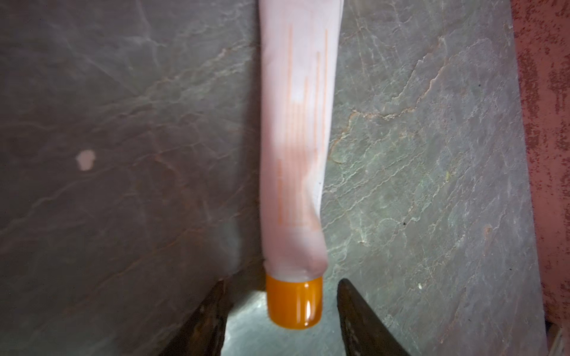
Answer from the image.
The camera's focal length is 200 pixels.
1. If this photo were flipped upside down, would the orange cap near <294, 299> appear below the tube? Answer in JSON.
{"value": "no"}
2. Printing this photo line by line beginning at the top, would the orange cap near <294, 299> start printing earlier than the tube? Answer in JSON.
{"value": "no"}
